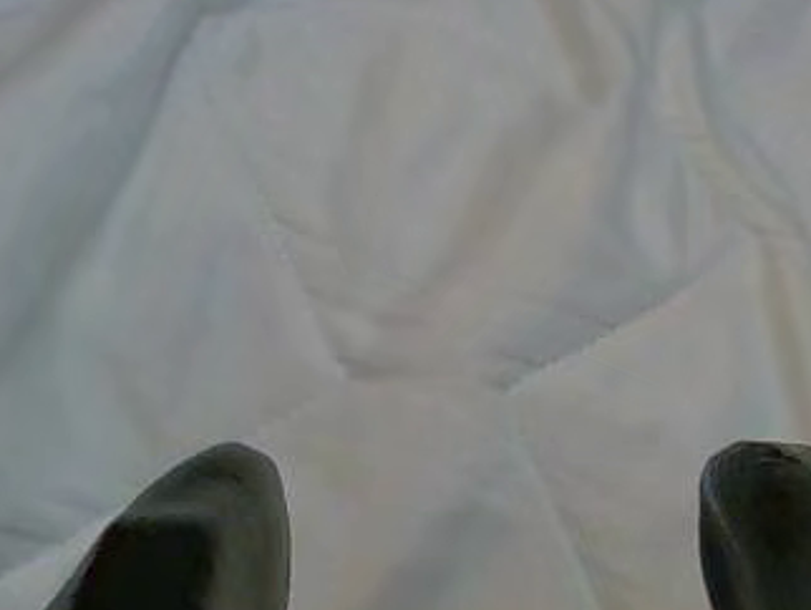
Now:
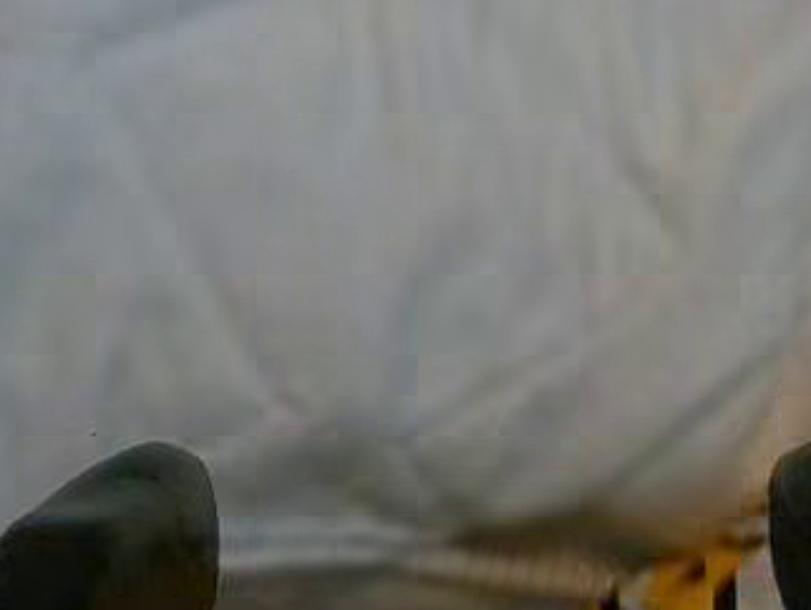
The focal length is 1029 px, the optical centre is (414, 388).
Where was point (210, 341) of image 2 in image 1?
out of view
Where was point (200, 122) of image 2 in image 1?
[607, 457]
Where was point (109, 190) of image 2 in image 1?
[516, 536]
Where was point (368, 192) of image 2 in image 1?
hidden
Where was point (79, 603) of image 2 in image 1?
on the gripper
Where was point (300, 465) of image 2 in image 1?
out of view
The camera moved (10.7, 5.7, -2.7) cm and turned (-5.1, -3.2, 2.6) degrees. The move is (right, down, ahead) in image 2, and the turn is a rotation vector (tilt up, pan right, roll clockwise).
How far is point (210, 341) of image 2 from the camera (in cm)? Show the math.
Match in image 1: out of view, so can't triangulate
Depth: about 24.8 cm
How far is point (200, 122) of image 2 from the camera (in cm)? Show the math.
Match in image 1: (607, 457)
Lens distortion: small
Corrected for the turn = (607, 457) rotated by (5.1, 3.2, -2.6) degrees = (668, 355)
Disparity in x = 668 - 200 = 468 px
Pixels from centre = 668 - 414 = 254 px
Depth = (focal length * move right - pixels from centre * move ahead) / disparity = (1029 * 10.7 - 254 * (-2.7)) / 468 = (11010.3 - (-685.8)) / 468 = 11696.1 / 468 = 25.0 cm
